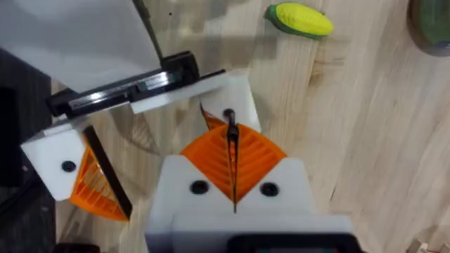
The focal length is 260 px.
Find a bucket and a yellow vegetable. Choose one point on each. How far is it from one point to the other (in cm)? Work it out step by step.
Bucket: pixel (432, 25), depth ≈ 32.7 cm
Yellow vegetable: pixel (299, 20), depth ≈ 32.6 cm
Gap across the image ≈ 17.1 cm
Depth gap = 32.7 − 32.6 = 0.1 cm
Straight-line distance = √(gap across the image² + depth gap²) = √(17.1² + 0.1²) = 17.1 cm
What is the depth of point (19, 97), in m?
1.178
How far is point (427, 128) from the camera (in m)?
0.423
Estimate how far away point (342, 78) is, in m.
0.385
